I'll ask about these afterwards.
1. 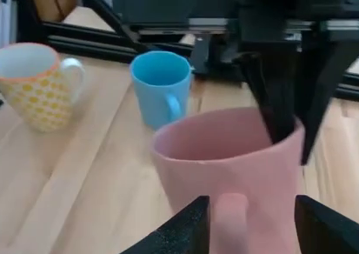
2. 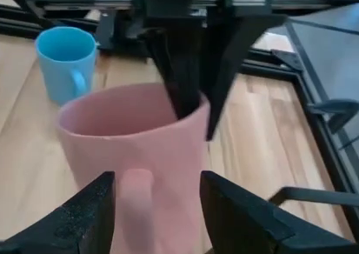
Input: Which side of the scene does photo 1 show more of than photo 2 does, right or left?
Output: Left
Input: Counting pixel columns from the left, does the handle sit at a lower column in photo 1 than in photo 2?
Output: No
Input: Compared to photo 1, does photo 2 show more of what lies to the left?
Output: No
